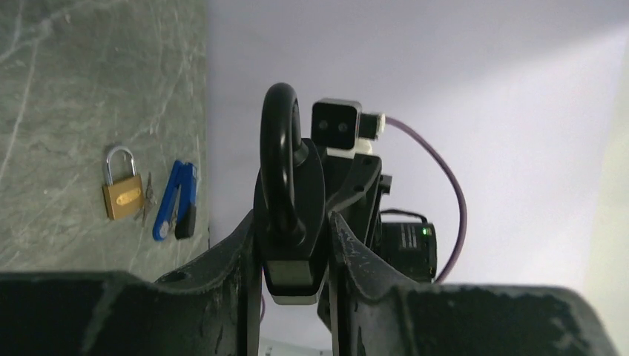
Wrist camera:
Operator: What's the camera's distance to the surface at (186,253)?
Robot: The surface at (186,253) sits about 66.6 cm away.
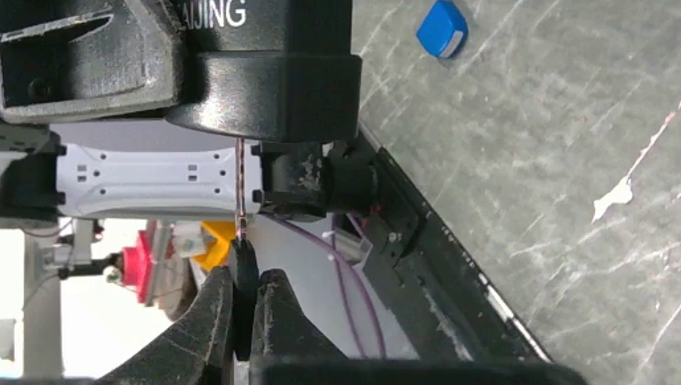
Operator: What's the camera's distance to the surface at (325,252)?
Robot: The surface at (325,252) sits about 75.2 cm away.
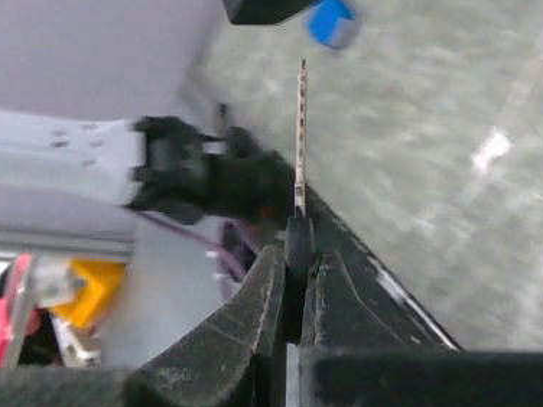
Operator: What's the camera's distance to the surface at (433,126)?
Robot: The surface at (433,126) sits about 47.0 cm away.
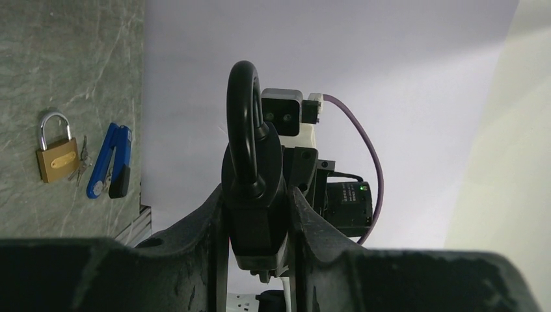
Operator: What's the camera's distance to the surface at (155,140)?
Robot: The surface at (155,140) sits about 75.6 cm away.
